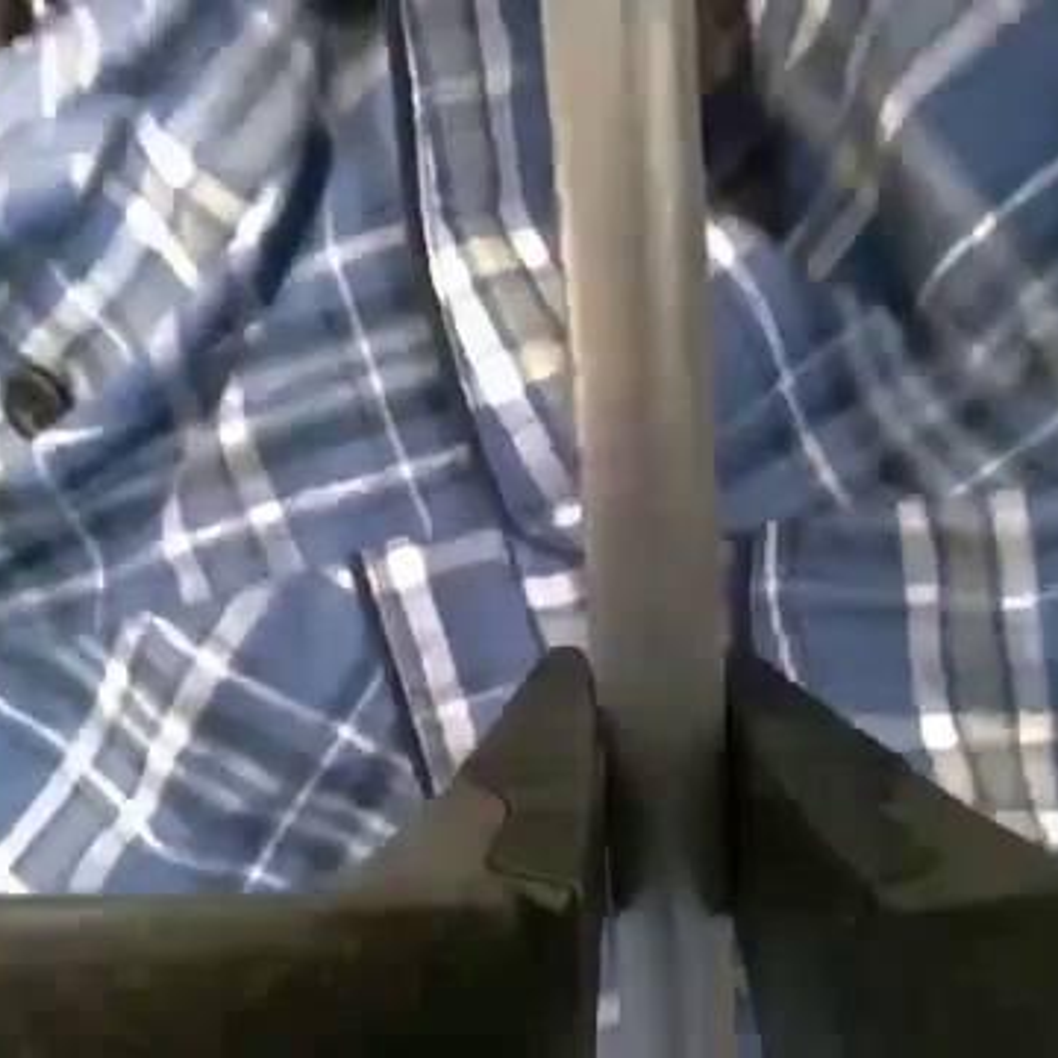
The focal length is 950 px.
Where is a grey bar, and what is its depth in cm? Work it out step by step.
Pixel: (668, 642)
Opposite edges: (587, 530), (716, 524)
Apparent span = sqrt((716 - 587)**2 + (530 - 524)**2) = 129 px
True span ~ 1.2 cm
Depth = focal length * true span / apparent span = 950 * 1.2 / 129 = 8.8 cm
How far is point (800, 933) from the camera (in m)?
0.07
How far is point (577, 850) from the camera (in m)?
0.06
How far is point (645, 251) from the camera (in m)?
0.08
